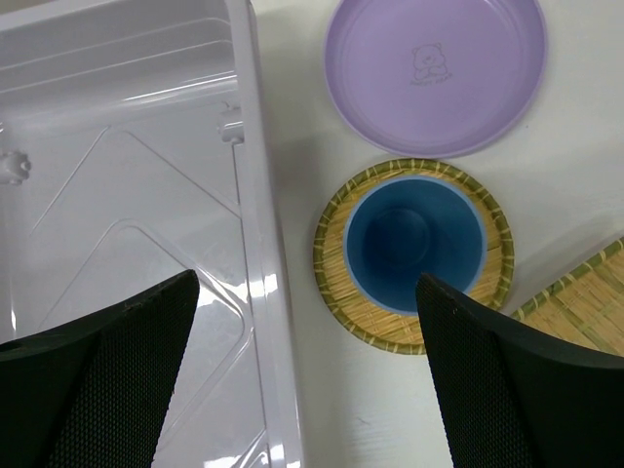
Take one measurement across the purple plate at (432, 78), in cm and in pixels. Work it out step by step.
Actual size ~ 19.6 cm
Edge pixels: (327, 78), (540, 78)
Size in the image = 540 - 327 = 213 px
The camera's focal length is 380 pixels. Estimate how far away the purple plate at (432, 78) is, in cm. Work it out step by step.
Depth = focal length * actual size / size in the image = 380 * 19.6 / 213 = 35.0 cm
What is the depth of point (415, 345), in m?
0.345
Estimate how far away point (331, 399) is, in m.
0.373
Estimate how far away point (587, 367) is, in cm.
6.0
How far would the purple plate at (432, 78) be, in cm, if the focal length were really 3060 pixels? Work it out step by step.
Depth = focal length * actual size / size in the image = 3060 * 19.6 / 213 = 281.6 cm
